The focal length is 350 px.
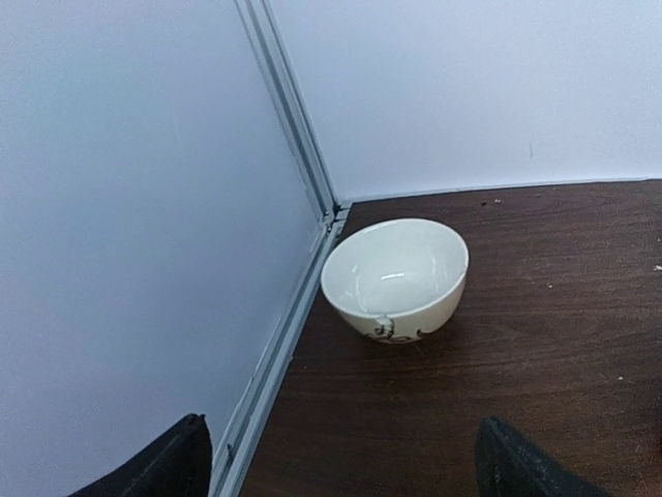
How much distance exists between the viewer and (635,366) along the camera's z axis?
0.624ft

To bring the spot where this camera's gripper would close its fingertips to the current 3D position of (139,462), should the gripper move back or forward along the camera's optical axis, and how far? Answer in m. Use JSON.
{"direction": "back", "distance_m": 0.030}

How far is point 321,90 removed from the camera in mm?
438

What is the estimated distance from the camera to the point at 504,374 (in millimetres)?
231

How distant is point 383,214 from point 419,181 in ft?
0.292

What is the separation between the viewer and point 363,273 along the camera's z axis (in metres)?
0.299

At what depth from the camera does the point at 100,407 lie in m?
0.176

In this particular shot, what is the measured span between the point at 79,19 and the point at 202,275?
23.7cm

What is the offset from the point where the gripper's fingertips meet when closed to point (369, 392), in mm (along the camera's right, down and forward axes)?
(21, 50, 162)

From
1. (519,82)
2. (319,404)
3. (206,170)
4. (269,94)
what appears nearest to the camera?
(319,404)

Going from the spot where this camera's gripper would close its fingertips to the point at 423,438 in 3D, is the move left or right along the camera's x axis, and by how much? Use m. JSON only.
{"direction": "right", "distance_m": 0.056}

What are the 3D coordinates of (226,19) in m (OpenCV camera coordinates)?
(-0.135, -0.281, 0.328)

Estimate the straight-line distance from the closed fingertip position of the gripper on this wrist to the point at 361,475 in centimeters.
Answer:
14.5

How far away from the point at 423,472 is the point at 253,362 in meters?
0.201

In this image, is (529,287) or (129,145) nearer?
(129,145)

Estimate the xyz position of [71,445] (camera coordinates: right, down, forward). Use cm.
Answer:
(-16.7, 11.6, 15.0)

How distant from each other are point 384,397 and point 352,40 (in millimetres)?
405

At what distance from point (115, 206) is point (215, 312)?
0.130 metres

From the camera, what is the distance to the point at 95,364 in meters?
0.180

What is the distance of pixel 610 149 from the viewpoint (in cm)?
36.6

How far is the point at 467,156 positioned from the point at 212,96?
332 millimetres

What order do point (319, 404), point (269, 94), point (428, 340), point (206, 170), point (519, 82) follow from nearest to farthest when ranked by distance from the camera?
point (319, 404) → point (428, 340) → point (206, 170) → point (519, 82) → point (269, 94)

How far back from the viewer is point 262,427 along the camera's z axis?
0.255 meters

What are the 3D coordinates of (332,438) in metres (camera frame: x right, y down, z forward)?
(-0.006, 0.132, 0.233)

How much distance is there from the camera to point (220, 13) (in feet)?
1.043

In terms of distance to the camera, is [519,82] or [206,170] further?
[519,82]

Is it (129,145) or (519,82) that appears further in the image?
(519,82)
